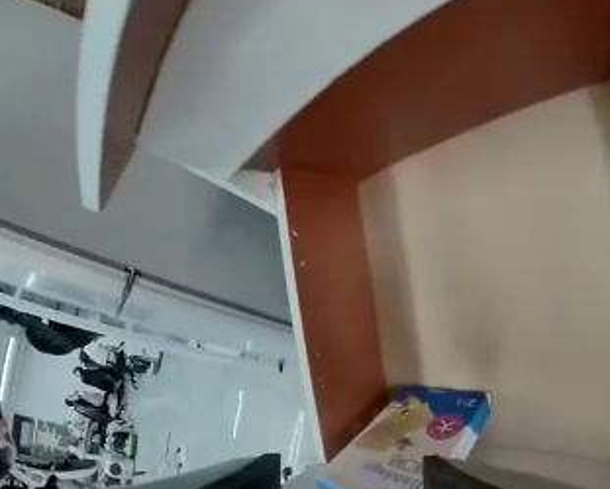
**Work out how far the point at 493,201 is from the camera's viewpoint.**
21.1 cm.

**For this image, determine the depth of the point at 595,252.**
14.7 cm.

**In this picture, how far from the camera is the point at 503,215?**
20.3 cm.

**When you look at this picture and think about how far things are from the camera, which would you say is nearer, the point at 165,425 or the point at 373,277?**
The point at 373,277.

